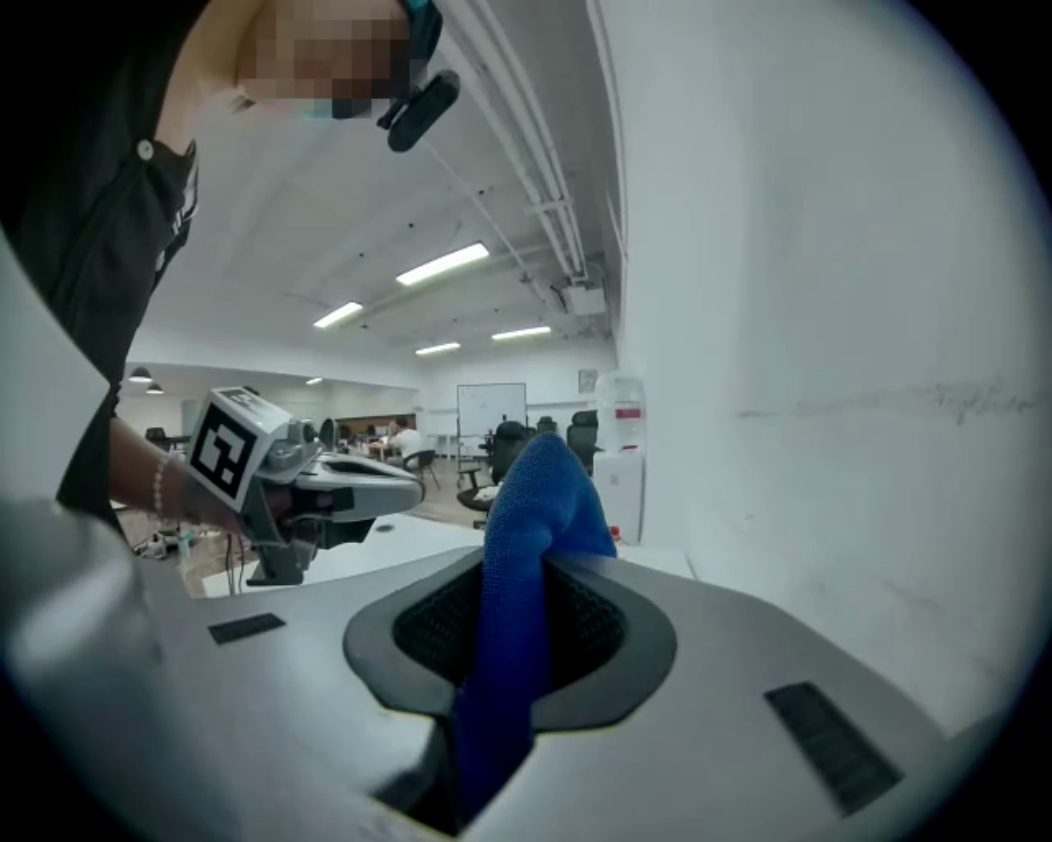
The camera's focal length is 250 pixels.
**The whiteboard located at (484, 405) — how long is it in m?**
1.18 m

**With the gripper opened to 1.7 m, will the whiteboard located at (484, 405) fit between the fingers? Yes or no?**
yes

